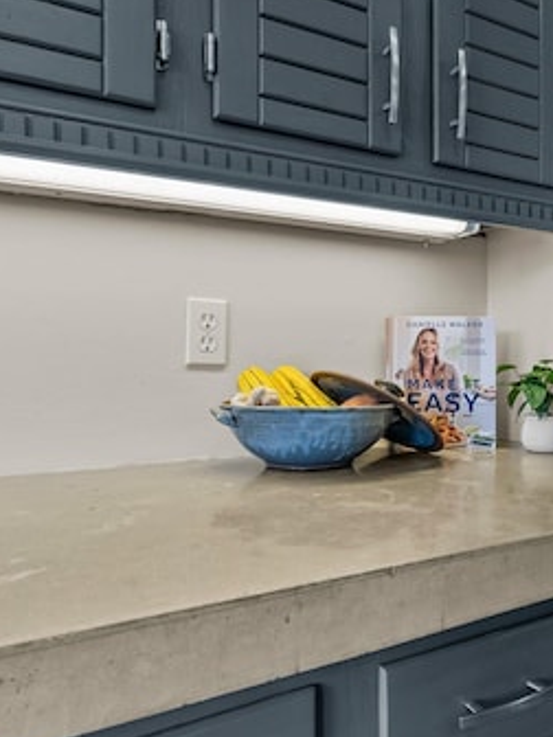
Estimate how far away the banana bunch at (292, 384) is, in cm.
118.0
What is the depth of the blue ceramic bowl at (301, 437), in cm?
109.1
